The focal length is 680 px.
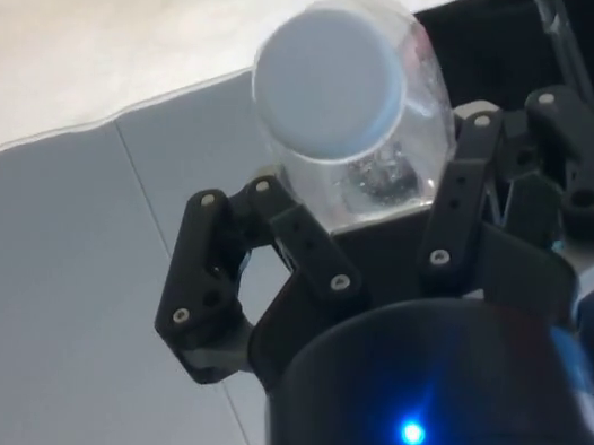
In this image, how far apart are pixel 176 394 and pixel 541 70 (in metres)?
1.161

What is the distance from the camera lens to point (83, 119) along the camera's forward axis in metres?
0.522

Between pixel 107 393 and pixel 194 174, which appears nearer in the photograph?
pixel 107 393

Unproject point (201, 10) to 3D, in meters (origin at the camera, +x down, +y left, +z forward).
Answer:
(-0.104, 0.047, 0.338)

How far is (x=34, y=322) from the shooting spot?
40.99 inches

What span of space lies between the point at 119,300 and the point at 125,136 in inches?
10.62

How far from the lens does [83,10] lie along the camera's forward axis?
0.889 ft

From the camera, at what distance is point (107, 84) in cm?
43.0

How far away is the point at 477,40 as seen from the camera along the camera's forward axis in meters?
1.625

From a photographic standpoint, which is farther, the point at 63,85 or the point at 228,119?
the point at 228,119

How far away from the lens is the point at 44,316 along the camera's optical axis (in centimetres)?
104.7

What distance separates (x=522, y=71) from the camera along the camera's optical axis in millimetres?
1661

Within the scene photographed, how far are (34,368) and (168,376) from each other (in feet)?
0.665

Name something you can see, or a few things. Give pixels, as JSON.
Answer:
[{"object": "bottle", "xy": [352, 111]}]

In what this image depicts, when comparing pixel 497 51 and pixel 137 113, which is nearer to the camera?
pixel 137 113

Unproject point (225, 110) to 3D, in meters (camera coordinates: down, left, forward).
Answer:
(-0.194, 0.124, 1.184)

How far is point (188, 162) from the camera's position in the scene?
45.40 inches

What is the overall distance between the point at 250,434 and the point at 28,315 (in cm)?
39.4
